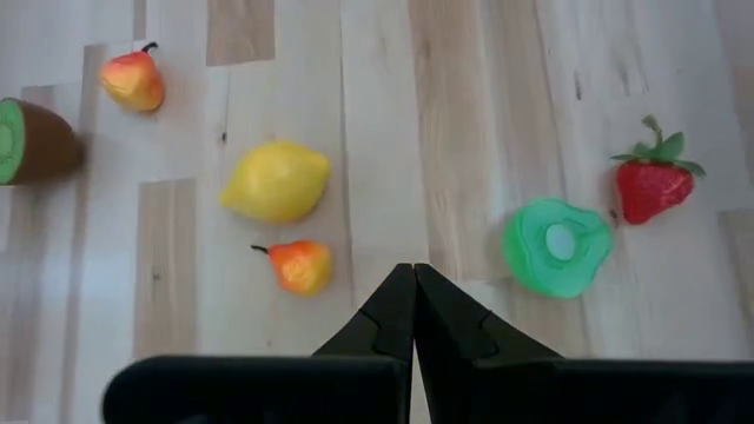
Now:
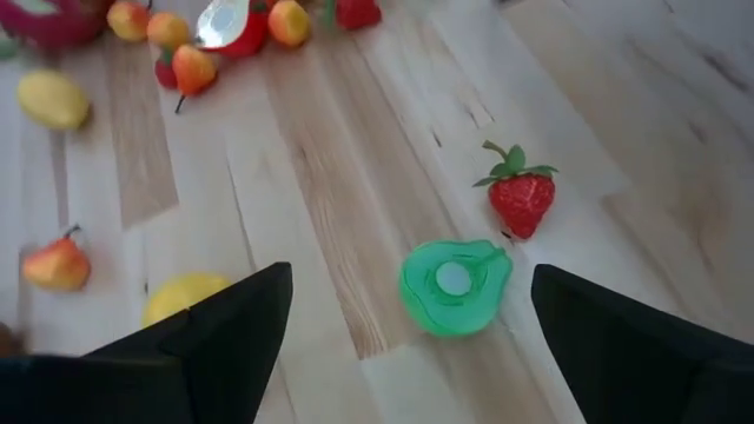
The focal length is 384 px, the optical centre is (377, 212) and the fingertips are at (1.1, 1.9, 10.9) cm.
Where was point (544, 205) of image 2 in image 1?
[674, 202]
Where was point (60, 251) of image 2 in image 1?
[141, 67]
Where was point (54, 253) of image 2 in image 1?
[136, 67]
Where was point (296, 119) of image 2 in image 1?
[429, 6]
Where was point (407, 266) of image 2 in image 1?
[523, 215]
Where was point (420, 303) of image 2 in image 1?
[527, 254]
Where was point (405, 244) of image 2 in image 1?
[510, 187]
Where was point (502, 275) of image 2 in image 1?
[602, 252]
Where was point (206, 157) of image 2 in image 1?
[317, 15]
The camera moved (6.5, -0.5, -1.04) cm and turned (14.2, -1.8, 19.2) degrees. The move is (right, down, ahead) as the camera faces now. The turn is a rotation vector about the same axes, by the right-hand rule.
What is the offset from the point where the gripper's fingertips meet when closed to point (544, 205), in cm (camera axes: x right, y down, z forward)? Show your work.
Match in image 1: (674, 202)
Lens distortion: small
With the camera's turn undone = (674, 202) rotated by (-14.2, 1.8, -19.2) degrees = (687, 195)
Parallax in x = 687 - 544 = 143 px
Pixels from centre = 687 - 377 = 310 px
Depth = (focal length × move right - pixels from centre × move ahead) / parallax = (384 × 6.5 - 310 × (-1.04)) / 143 = (2496 - (-322.4)) / 143 = 2818.4 / 143 = 19.7 cm
Right of the camera = (x - centre x) × depth / focal length = (544 - 377) × 19.7 / 384 = 8.6 cm
Down from the camera = (y - centre y) × depth / focal length = (205 - 212) × 19.7 / 384 = -0.4 cm
From the fingertips = (right, down, depth) - fingertips = (8.6, -0.4, 19.7) - (1.1, 1.9, 10.9) = (7.5, -2.3, 8.8) cm
Would the fingertips close on that exact spot? no
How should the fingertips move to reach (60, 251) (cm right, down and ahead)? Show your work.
Match in image 1: (141, 67)
Lens distortion: small
With the camera's turn undone = (141, 67) rotated by (-14.2, 1.8, -19.2) degrees = (148, 246)
Parallax in x = 148 - 60 = 88 px
Pixels from centre = 148 - 377 = -229 px
Depth = (focal length × move right - pixels from centre × move ahead) / parallax = (384 × 6.5 - (-229) × (-1.04)) / 88 = (2496 - 238.16) / 88 = 2257.84 / 88 = 25.7 cm
Right of the camera ≈ -21.5 cm
Down from the camera ≈ 2.6 cm
From the fingertips = (right, down, depth) - fingertips = (-21.5, 2.6, 25.7) - (1.1, 1.9, 10.9) = (-22.6, 0.7, 14.8) cm
Would the fingertips close on that exact spot? no
